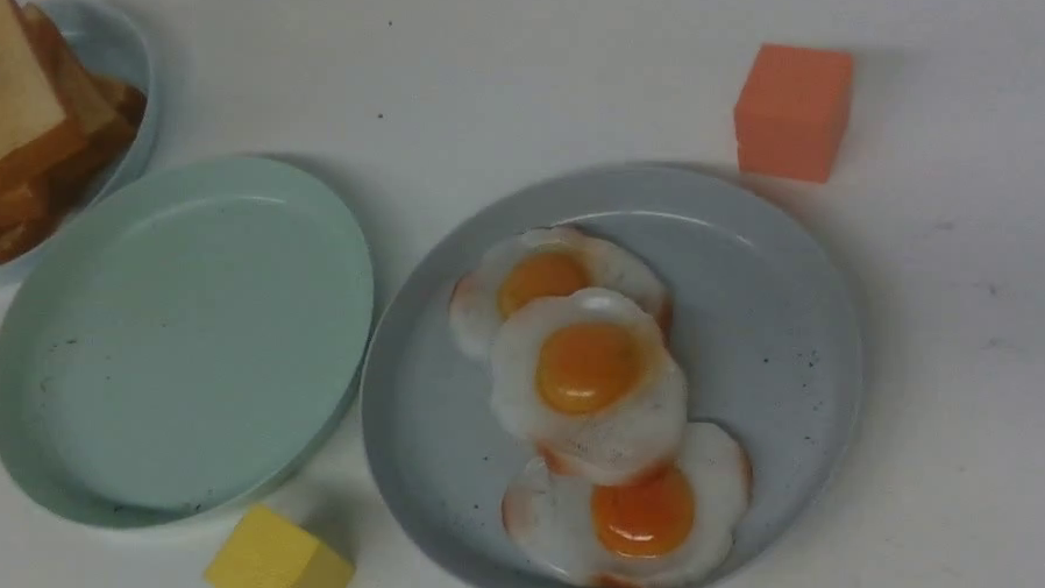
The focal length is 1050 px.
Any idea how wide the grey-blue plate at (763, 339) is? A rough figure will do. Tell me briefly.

That'd be about 186 mm.

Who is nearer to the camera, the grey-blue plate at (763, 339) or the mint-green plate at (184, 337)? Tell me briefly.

The grey-blue plate sits closer.

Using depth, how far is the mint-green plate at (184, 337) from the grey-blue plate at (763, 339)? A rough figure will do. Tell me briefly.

Just about 255 mm.

